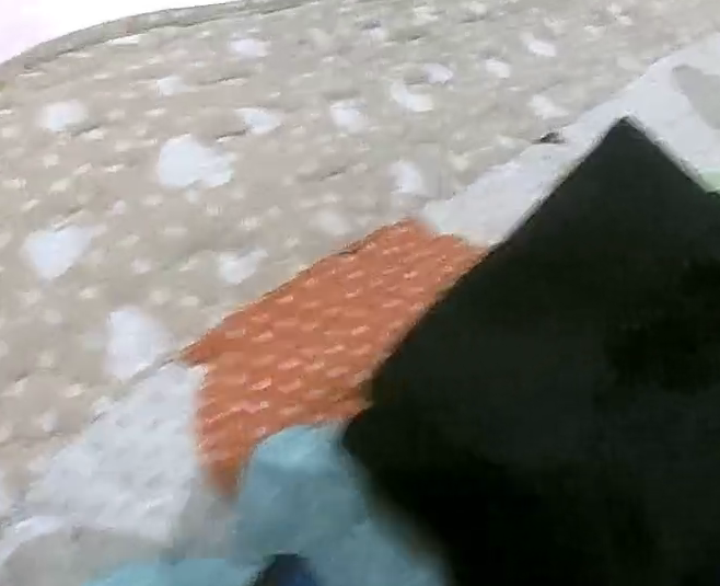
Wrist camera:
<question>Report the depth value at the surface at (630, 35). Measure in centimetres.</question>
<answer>Around 33.0 cm.</answer>
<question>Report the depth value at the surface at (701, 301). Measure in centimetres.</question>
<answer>Around 15.0 cm.</answer>
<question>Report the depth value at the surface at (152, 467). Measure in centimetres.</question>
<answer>Around 11.6 cm.</answer>
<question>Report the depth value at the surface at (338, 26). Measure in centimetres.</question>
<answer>Around 22.4 cm.</answer>
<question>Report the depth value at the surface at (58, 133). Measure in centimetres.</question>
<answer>Around 14.9 cm.</answer>
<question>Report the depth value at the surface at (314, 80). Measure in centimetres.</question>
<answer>Around 19.9 cm.</answer>
